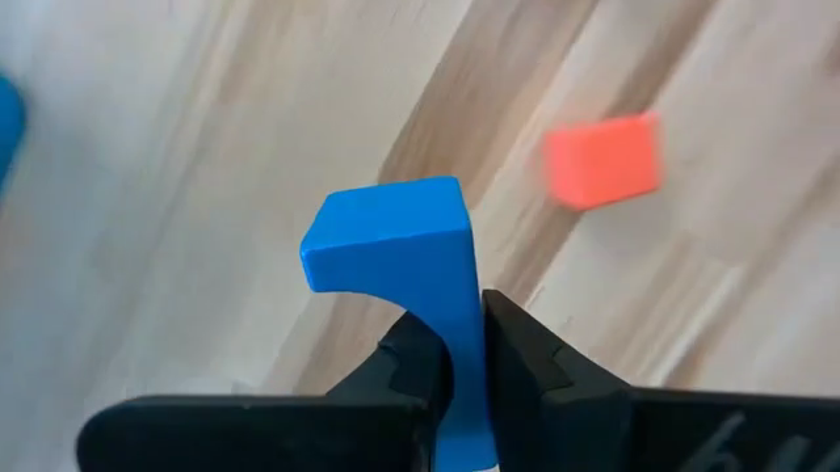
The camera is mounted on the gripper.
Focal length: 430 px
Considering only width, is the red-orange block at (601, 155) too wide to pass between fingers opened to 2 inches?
no
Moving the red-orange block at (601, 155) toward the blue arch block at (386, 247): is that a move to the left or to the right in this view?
left
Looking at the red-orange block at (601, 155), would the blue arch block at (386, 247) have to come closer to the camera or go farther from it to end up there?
farther
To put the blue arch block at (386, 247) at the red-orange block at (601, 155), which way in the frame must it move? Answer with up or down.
up
